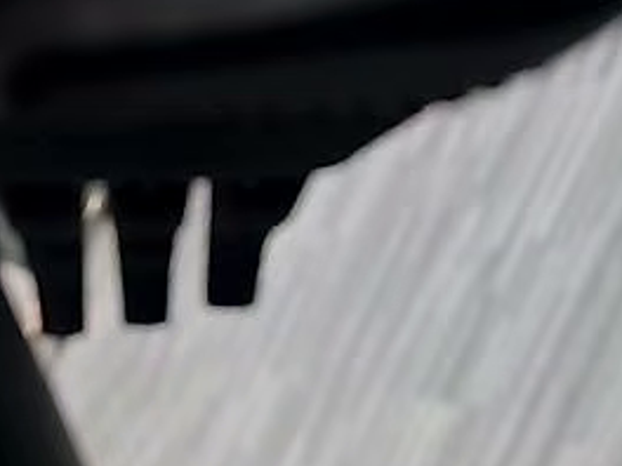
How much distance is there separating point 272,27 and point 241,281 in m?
0.10

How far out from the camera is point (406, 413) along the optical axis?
136.4cm

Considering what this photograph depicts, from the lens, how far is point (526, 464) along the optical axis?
1.07 metres

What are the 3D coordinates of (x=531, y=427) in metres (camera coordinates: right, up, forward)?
(0.312, -0.285, 1.098)

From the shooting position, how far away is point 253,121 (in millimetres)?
69

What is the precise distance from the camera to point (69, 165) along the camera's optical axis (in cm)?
6.7

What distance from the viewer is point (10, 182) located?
0.07 metres

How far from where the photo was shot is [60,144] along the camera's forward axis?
0.207ft

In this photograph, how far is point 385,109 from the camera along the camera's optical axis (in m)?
0.07

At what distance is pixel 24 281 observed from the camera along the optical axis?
14.6cm

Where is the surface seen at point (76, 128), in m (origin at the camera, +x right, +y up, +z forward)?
(-0.020, 0.009, 0.061)

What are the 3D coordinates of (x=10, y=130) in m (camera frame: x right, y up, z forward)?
(-0.026, 0.009, 0.059)

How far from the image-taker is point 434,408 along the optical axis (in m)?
1.30
